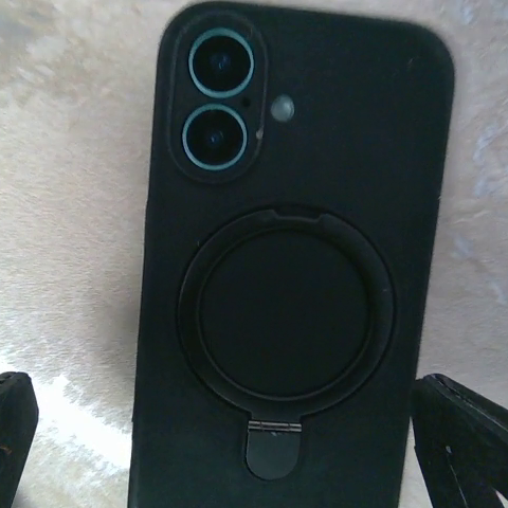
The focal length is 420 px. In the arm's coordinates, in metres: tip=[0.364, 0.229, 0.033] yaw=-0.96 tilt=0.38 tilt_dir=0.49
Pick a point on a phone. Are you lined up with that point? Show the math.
Phone: pixel (302, 121)
Where the gripper would land: (219, 374)
Gap right in the image ≈ 0.020 m
Gap up in the image ≈ 0.065 m
Image right, in the arm's axes = (cos(yaw), sin(yaw)) = (cos(-0.96), sin(-0.96)) = (0.574, -0.819)
Image up, in the arm's axes = (-sin(yaw), cos(yaw)) = (0.819, 0.574)
Move = gap right × image right + gap up × image up = 0.020 × (0.574, -0.819) + 0.065 × (0.819, 0.574) = (0.065, 0.021) m
New position = tip + move = (0.364, 0.229) + (0.065, 0.021) = (0.429, 0.250) m
Distance to move = √(0.065² + 0.021²) = 0.068 m
Lined up (within 0.02 m)? 0.068 ≥ 0.02, so no
